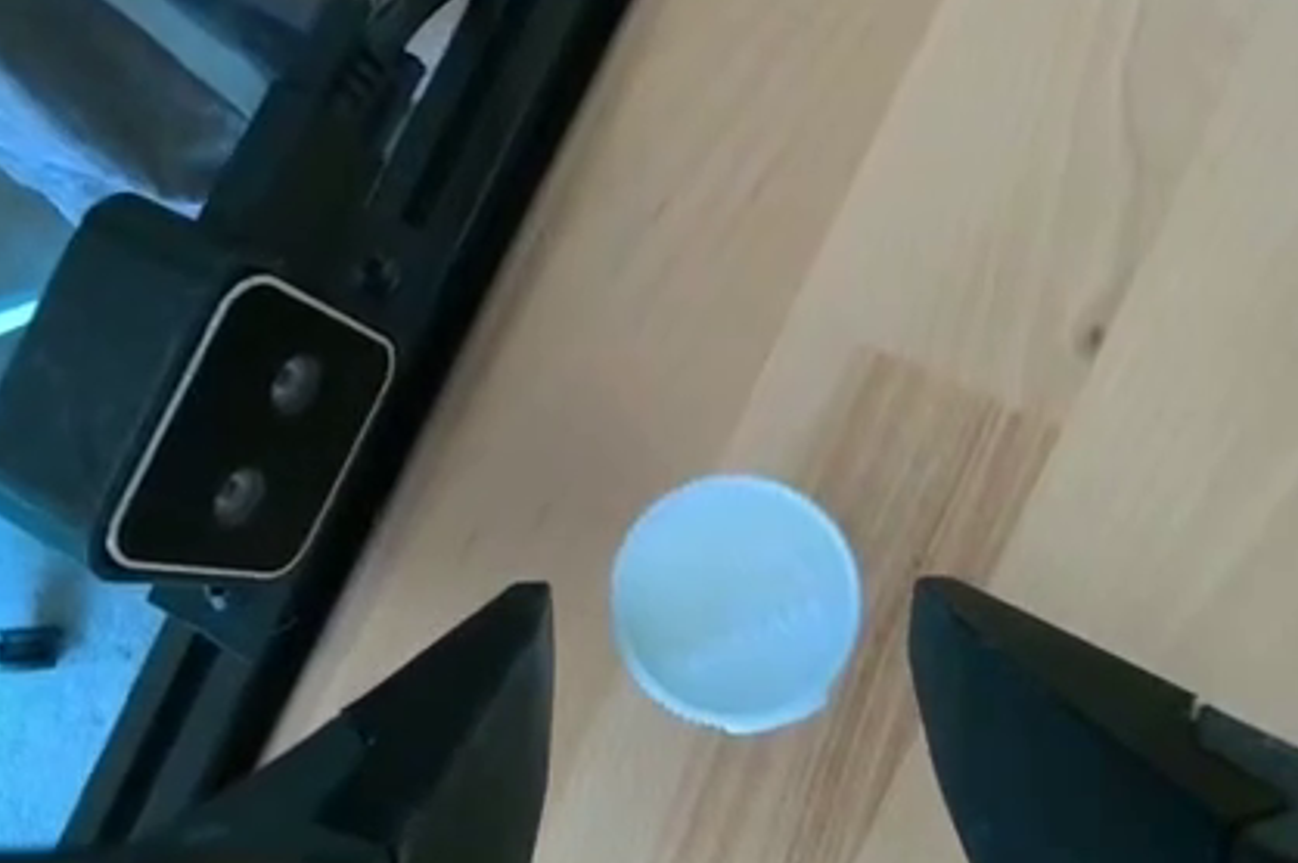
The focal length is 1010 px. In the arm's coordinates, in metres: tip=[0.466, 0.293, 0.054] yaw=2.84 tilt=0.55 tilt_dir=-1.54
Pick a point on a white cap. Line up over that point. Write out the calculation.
White cap: pixel (737, 603)
Going straight down, the gripper lands at: (740, 630)
Error right in the picture ~ -0.001 m
Error up in the picture ~ 0.002 m
Picture right, in the arm's axes = (cos(yaw), sin(yaw)) = (cos(2.84), sin(2.84)) = (-0.955, 0.297)
Picture up, in the arm's axes = (-sin(yaw), cos(yaw)) = (-0.297, -0.955)
Move = error right * picture right + error up * picture up = -0.001 * (-0.955, 0.297) + 0.002 * (-0.297, -0.955) = (0.000, -0.002) m
Goal = tip + move = (0.466, 0.293) + (0.000, -0.002) = (0.466, 0.291) m
Distance to move = sqrt(0.000**2 + (-0.002)**2) = 0.002 m
Already lined up (within 0.02 m)? 0.002 < 0.02, so yes
